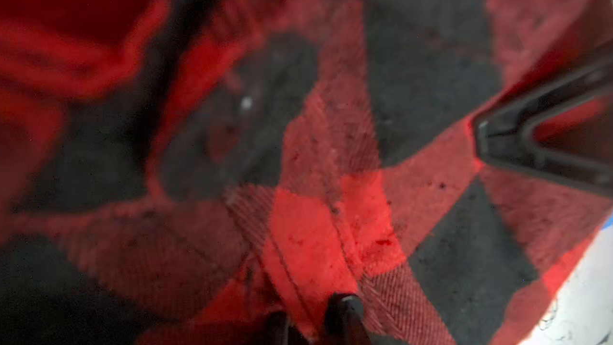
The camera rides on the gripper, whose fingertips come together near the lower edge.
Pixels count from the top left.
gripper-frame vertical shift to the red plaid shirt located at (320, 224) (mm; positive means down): -24
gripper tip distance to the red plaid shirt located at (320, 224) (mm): 28
